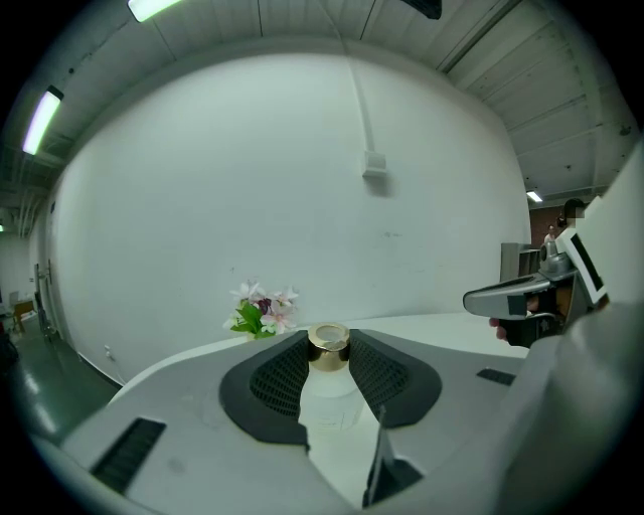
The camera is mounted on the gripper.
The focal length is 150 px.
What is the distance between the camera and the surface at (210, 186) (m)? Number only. 0.430
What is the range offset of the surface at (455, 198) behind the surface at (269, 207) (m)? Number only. 0.104
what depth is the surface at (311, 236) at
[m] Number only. 0.486
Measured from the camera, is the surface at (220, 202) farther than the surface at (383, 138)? Nope.
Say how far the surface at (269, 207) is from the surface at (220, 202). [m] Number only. 0.173
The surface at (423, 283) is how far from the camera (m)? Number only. 0.552
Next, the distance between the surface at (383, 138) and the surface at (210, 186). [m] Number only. 0.691
